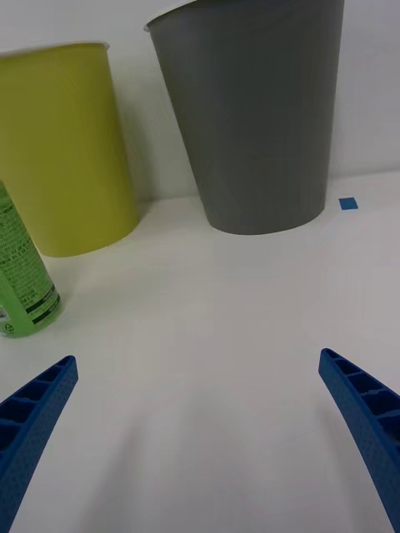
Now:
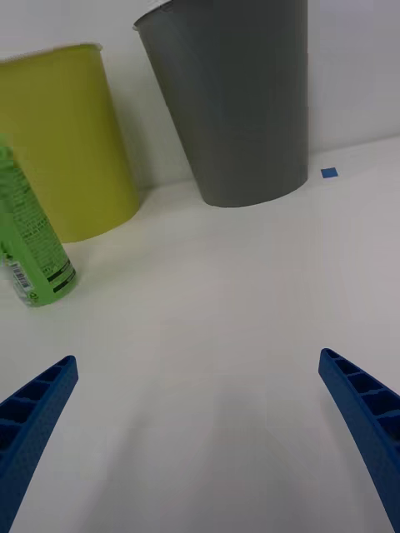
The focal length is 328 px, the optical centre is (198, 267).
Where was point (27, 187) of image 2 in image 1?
[8, 207]
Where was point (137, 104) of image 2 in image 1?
[144, 110]
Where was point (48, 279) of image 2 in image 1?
[27, 310]
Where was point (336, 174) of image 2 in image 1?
[355, 206]
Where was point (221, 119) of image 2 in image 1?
[235, 139]
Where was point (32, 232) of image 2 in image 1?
[10, 258]
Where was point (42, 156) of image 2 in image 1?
[33, 164]
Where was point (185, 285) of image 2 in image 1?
[183, 331]
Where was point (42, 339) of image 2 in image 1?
[12, 385]
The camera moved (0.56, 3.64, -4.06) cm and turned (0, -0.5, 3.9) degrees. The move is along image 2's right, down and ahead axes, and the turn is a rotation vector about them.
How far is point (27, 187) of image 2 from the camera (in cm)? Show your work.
Same point in image 1: (8, 207)
Lens distortion: small
With the camera's turn undone = (8, 207) rotated by (0, 0.5, -3.9) degrees = (8, 220)
Shift in y = 220 - 187 = 33 px
Pixels from centre = 220 - 267 = -47 px
Depth = (focal length * move down - pixels from centre * move ahead) / shift = (328 * 3.64 - (-47) * (-4.06)) / 33 = (1193.92 - 190.82) / 33 = 1003.1 / 33 = 30.4 cm
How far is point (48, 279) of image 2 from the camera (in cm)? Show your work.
Same point in image 1: (27, 310)
Lens distortion: small
With the camera's turn undone = (27, 310) rotated by (0, 0.5, -3.9) degrees = (34, 321)
Shift in y = 321 - 279 = 42 px
Pixels from centre = 321 - 267 = 54 px
Depth = (focal length * move down - pixels from centre * move ahead) / shift = (328 * 3.64 - 54 * (-4.06)) / 42 = (1193.92 - (-219.24)) / 42 = 1413.16 / 42 = 33.6 cm
